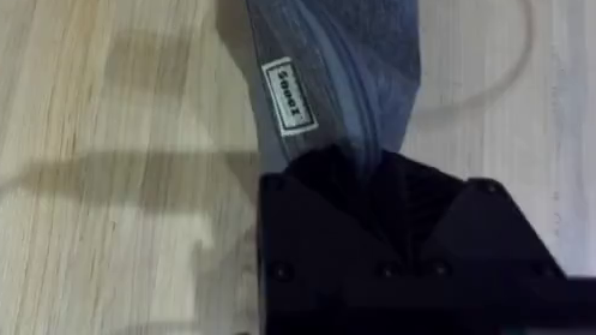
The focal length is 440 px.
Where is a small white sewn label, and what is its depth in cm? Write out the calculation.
Pixel: (295, 117)
Opposite edges: (276, 60), (300, 133)
Apparent size = √((300 − 276)² + (133 − 60)²) = 77 px
Physical size ≈ 3.3 cm
Depth = focal length × physical size ÷ apparent size = 440 × 3.3 ÷ 77 = 18.9 cm
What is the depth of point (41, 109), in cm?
24.1
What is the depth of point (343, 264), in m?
0.106
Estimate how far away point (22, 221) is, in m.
0.230
